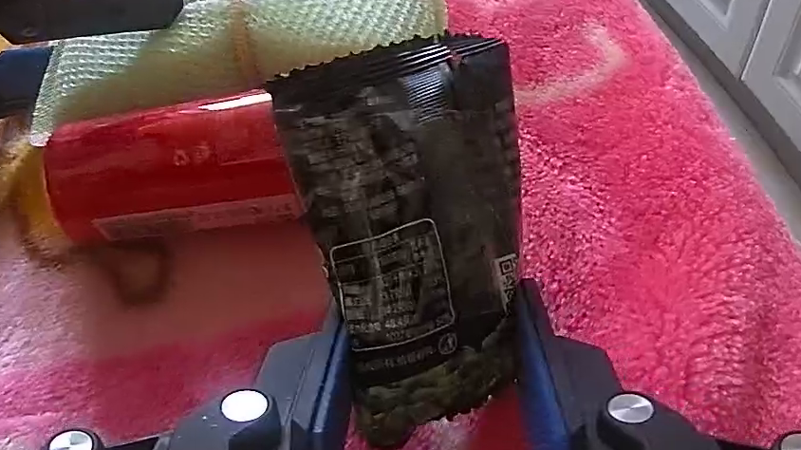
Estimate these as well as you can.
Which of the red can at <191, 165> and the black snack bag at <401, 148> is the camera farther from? The red can
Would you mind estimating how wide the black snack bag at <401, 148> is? 1.5 in
